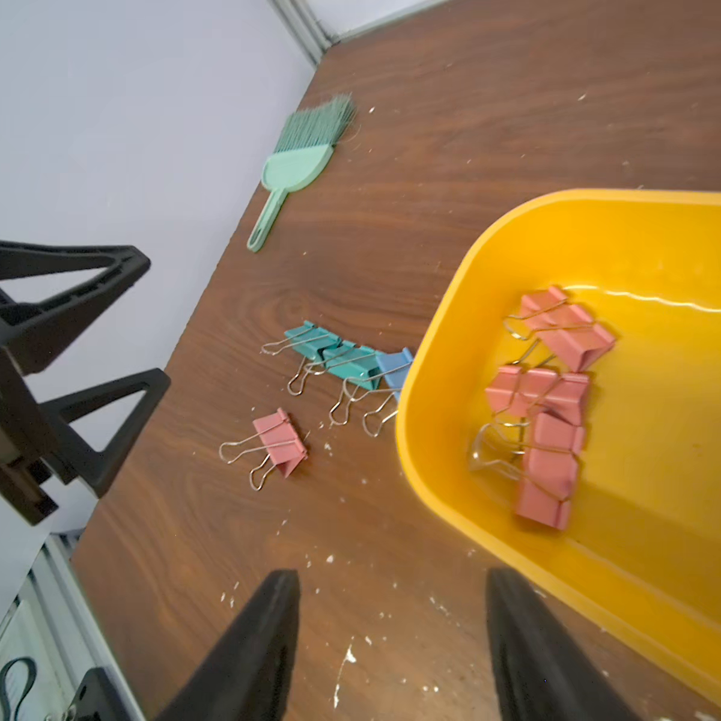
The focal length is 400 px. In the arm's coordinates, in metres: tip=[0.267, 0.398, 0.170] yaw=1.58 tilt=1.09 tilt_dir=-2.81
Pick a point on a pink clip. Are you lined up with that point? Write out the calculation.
Pink clip: at (538, 506)
Where the gripper would land if lowered straight down: (527, 610)
Offset right in the picture ≈ 0.017 m
Offset up in the picture ≈ 0.044 m
Picture right, in the arm's axes = (cos(yaw), sin(yaw)) = (cos(1.58), sin(1.58)) = (-0.009, 1.000)
Picture up, in the arm's axes = (-sin(yaw), cos(yaw)) = (-1.000, -0.009)
Move = offset right × picture right + offset up × picture up = 0.017 × (-0.009, 1.000) + 0.044 × (-1.000, -0.009) = (-0.044, 0.017) m
New position = tip + move = (0.267, 0.398) + (-0.044, 0.017) = (0.223, 0.415) m
Length of the move = √((-0.044)² + 0.017²) = 0.047 m
Lined up (within 0.02 m)? 0.047 ≥ 0.02, so no
